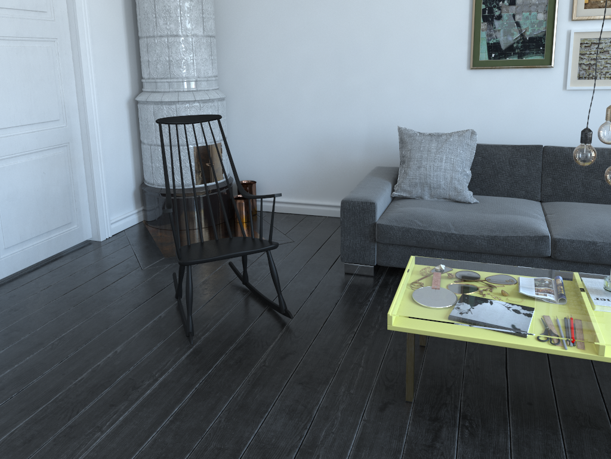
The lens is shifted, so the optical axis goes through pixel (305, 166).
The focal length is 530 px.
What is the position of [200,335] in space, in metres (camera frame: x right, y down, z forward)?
(-0.52, 0.83, 2.59)

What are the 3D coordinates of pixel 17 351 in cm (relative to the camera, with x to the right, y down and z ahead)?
(-136, 87, 248)

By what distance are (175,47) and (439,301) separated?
29.7ft

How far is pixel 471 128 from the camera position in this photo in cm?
396

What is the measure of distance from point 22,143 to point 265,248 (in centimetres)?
184

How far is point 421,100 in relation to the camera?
404 cm

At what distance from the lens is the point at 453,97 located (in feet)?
13.0

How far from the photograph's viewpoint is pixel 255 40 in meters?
4.39

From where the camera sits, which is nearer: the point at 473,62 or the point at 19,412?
the point at 19,412

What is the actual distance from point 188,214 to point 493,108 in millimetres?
2470

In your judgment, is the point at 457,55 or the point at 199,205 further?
the point at 199,205

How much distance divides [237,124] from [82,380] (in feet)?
8.87

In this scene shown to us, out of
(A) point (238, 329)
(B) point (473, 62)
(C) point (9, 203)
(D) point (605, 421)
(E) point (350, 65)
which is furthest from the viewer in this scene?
(E) point (350, 65)

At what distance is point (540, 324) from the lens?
10.5 m

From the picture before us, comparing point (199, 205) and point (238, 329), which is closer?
point (238, 329)

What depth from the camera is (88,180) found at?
3.90m

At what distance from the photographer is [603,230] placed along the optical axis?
111 inches

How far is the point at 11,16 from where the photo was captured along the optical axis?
3240 mm

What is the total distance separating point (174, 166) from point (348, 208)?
63.3 inches

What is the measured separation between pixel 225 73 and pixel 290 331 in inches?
102

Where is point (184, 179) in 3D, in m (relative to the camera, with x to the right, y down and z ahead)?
(-0.95, 0.10, 4.14)

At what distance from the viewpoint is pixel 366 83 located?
4.15 metres

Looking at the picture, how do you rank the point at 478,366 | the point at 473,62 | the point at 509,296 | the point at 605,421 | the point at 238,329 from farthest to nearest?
the point at 509,296 → the point at 473,62 → the point at 238,329 → the point at 478,366 → the point at 605,421
